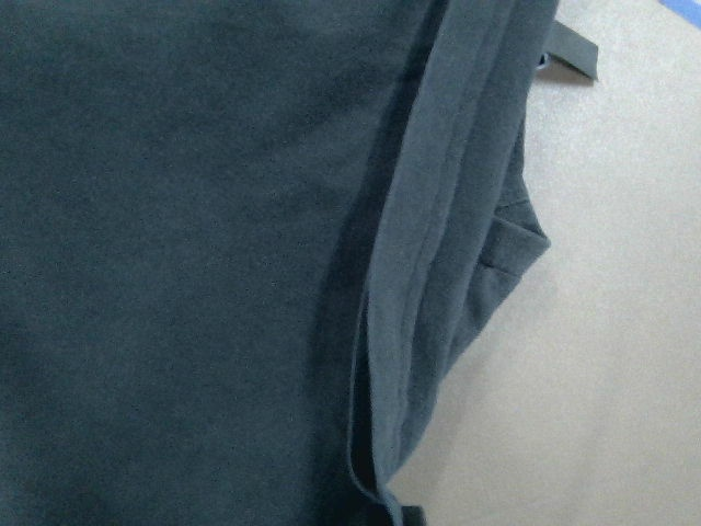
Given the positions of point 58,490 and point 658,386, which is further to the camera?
point 658,386

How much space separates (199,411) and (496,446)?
98mm

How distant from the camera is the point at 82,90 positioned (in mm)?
159

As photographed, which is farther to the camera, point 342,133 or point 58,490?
point 342,133

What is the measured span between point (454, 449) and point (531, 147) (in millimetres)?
112

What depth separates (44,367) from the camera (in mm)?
147

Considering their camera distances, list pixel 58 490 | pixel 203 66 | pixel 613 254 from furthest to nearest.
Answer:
pixel 613 254 > pixel 203 66 > pixel 58 490

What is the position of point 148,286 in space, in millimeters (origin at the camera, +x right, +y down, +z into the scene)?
(-63, 8, 157)

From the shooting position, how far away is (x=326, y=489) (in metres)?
0.154

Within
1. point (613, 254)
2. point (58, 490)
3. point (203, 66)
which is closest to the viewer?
point (58, 490)

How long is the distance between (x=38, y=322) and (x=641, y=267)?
205 millimetres

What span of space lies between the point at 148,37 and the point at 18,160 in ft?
0.184

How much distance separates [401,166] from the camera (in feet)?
0.542

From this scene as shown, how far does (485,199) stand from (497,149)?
0.70 inches

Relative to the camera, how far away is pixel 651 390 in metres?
0.183

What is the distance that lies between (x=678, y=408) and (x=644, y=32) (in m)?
0.147

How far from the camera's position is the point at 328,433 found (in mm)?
157

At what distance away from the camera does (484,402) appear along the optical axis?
0.563ft

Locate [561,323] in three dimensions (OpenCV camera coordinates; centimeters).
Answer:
(7.5, 2.2, 18.0)

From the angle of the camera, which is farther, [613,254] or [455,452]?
[613,254]

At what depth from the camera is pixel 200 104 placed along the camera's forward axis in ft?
0.543

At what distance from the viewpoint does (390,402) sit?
15.3cm

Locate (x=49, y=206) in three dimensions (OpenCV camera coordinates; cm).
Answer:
(-9.2, -1.7, 15.5)
